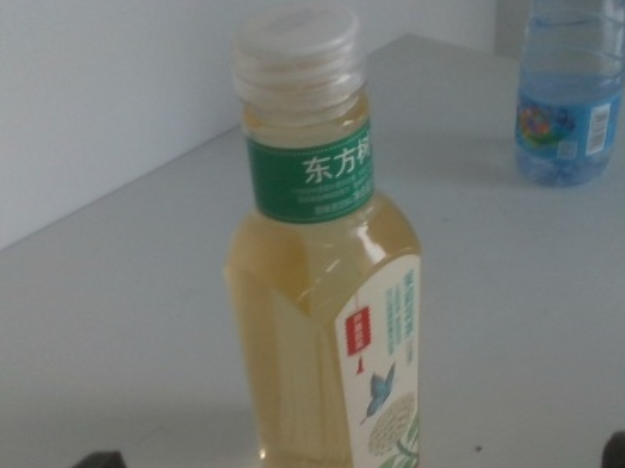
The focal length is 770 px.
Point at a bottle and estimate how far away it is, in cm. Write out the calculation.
Position in the image: (325, 251)
Opposite edges: (226, 262), (418, 265)
Size in pixels = sqrt((418 - 226)^2 + (265 - 262)^2) = 192 px
True size: about 6.5 cm
Distance from the camera = focal length * true size / size in pixels = 770 * 6.5 / 192 = 26.1 cm
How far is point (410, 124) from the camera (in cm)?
61.4
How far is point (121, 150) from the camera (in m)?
0.554
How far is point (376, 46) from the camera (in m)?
0.726
